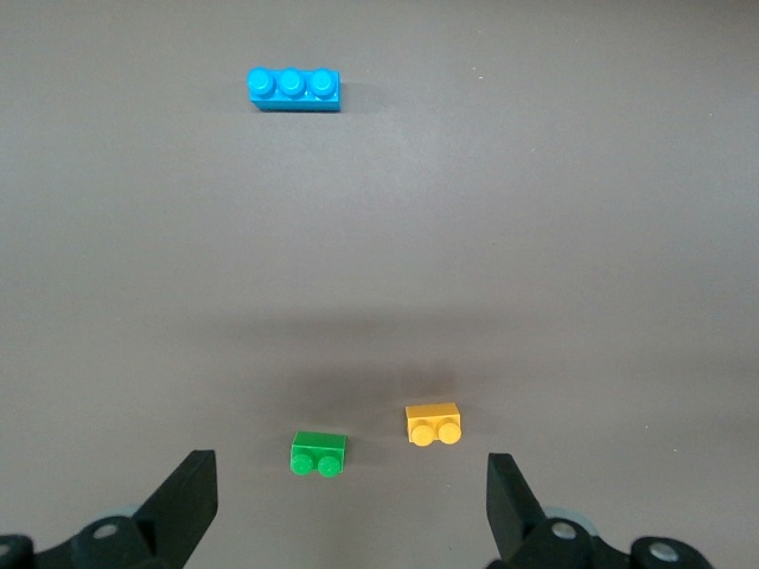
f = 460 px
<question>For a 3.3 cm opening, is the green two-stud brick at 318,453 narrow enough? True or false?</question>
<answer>False.</answer>
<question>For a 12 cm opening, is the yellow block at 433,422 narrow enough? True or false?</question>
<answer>True.</answer>
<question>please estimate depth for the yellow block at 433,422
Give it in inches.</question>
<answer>~21.3 in.</answer>
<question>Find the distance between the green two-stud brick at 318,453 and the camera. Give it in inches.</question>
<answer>~21.2 in.</answer>
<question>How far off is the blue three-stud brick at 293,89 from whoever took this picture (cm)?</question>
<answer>~47.2 cm.</answer>
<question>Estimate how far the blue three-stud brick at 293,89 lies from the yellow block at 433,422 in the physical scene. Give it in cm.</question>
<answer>~40.0 cm.</answer>
